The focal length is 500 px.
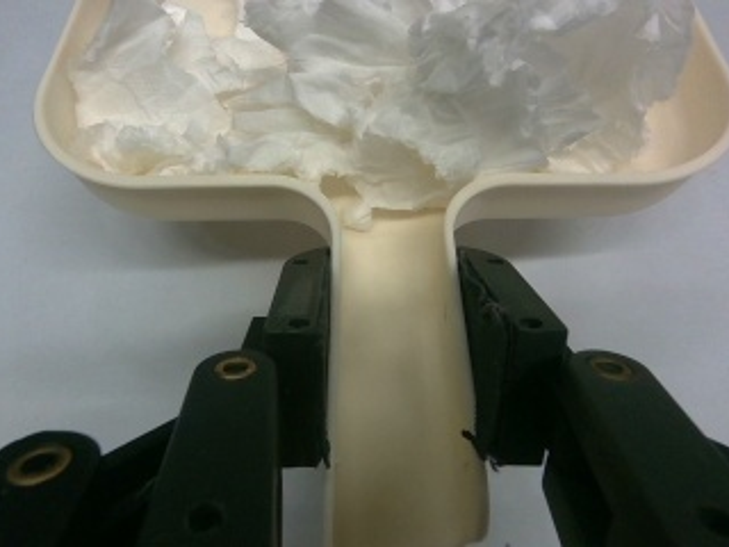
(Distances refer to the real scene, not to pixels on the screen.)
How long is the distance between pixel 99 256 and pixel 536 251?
0.146 meters

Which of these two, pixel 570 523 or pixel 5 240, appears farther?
pixel 5 240

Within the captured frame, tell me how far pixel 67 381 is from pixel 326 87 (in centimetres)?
10.9

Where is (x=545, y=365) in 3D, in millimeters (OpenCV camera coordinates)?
(26, 14, 73)

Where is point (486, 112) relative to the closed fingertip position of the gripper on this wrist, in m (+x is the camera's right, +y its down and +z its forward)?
(0.023, -0.045, 0.002)

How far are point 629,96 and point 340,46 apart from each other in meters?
0.073

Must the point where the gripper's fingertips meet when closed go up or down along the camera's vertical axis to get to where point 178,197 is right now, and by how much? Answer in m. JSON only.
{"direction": "up", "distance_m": 0.023}

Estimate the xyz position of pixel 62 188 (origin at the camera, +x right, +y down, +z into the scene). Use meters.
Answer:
(-0.114, -0.032, 0.182)

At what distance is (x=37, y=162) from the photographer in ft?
0.623

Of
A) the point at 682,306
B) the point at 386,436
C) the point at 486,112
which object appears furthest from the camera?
the point at 682,306

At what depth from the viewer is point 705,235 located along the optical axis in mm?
167

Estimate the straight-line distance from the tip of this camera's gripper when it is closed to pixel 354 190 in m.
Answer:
0.028

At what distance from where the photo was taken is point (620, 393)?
0.065m

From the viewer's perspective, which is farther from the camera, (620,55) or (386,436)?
(620,55)

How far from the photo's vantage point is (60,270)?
0.161m

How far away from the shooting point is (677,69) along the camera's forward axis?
0.120 m

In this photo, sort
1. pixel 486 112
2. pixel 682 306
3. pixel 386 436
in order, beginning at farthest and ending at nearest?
pixel 682 306
pixel 486 112
pixel 386 436

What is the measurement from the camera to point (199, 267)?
160 mm

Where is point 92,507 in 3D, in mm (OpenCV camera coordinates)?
(-30, 26, 53)

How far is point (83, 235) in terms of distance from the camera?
16.9 centimetres

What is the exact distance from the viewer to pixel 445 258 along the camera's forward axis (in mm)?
101

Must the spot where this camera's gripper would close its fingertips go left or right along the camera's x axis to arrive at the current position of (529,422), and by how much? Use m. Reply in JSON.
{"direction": "right", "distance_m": 0.020}

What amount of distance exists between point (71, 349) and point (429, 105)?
0.123 metres

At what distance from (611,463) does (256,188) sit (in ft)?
0.246

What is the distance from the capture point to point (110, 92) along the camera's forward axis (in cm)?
12.1

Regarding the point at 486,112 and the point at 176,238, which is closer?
the point at 486,112

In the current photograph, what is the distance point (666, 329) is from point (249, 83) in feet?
0.449
